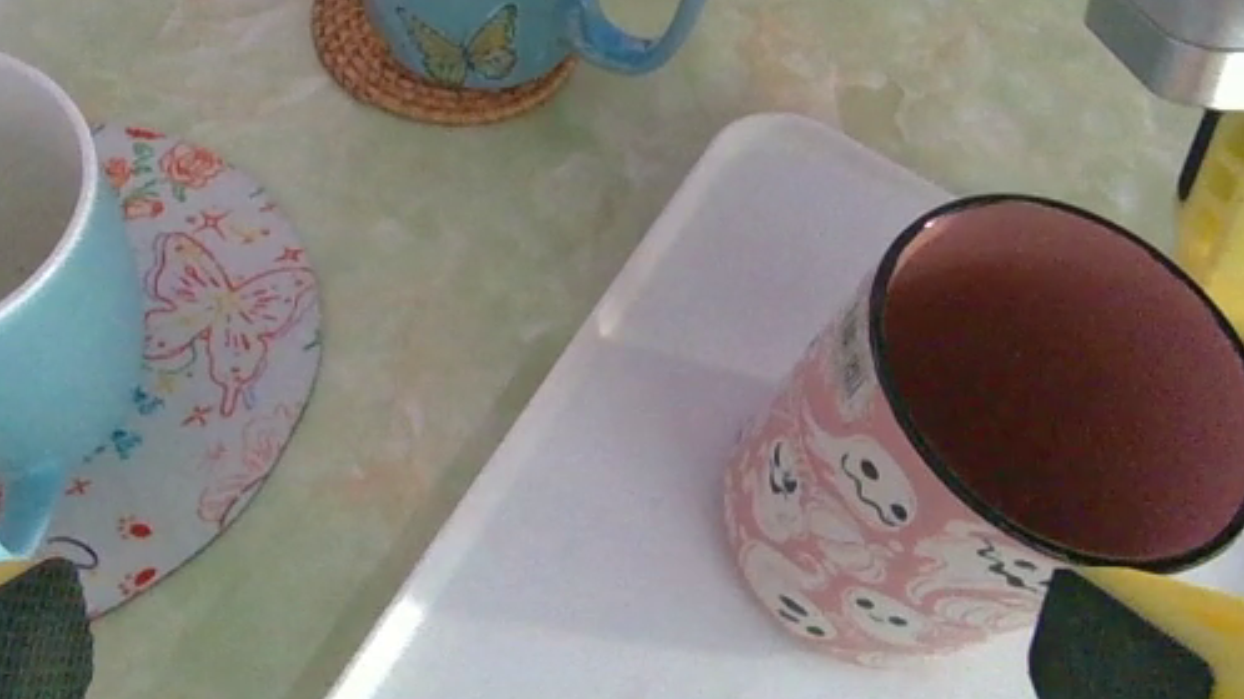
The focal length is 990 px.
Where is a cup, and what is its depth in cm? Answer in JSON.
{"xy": [1102, 445], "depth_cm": 22.4}
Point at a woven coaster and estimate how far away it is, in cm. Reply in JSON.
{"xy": [353, 48], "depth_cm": 37.4}
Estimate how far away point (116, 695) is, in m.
0.25
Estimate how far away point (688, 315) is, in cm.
33.4
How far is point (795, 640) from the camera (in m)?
0.28
